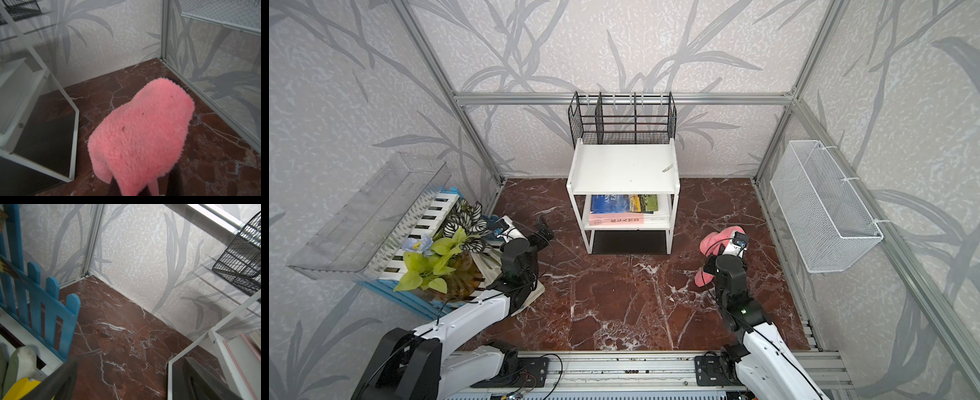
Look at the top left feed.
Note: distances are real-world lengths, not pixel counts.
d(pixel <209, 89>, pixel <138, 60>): 14 inches
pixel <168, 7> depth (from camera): 18 inches
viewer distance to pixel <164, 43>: 22 inches
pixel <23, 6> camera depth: 14 inches
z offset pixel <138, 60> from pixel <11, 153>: 18 inches
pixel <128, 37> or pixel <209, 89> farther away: Pixel <128, 37>
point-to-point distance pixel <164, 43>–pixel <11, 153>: 24 inches
